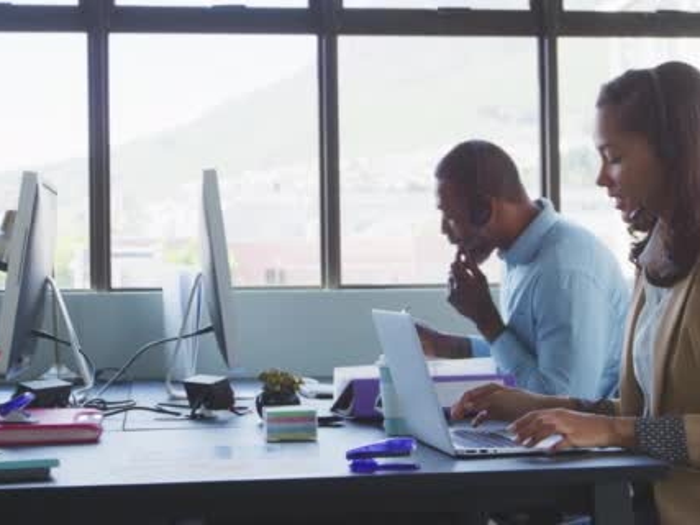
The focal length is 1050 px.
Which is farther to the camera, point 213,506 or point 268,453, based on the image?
point 268,453

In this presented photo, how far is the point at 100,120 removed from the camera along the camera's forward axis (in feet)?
13.4

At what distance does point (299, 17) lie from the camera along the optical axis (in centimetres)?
413

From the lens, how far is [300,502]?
1462 mm

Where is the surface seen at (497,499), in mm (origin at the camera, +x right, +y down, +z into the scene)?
(207, 333, 1471)

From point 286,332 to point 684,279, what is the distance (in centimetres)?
250

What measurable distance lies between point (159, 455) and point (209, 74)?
2709mm

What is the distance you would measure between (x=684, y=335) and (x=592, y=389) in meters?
0.69

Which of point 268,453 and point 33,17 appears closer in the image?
point 268,453

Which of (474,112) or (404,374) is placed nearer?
(404,374)

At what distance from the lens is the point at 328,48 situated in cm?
413

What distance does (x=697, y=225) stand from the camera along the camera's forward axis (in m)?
1.56

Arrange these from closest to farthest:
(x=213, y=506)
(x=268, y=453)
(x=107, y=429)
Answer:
(x=213, y=506) → (x=268, y=453) → (x=107, y=429)

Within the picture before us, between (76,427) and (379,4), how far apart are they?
273 cm

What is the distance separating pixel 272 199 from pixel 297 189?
0.34ft

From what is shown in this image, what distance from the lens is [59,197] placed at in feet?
13.4

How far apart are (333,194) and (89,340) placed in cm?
108

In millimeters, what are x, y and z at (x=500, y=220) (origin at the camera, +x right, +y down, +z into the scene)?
(351, -97, 2437)

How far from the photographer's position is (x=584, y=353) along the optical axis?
2201 mm

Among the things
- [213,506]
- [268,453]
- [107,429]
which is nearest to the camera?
[213,506]

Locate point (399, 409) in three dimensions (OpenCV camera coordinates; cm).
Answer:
(9, 25, 182)

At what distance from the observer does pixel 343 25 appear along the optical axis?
4.14 meters

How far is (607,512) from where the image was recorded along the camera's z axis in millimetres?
1457
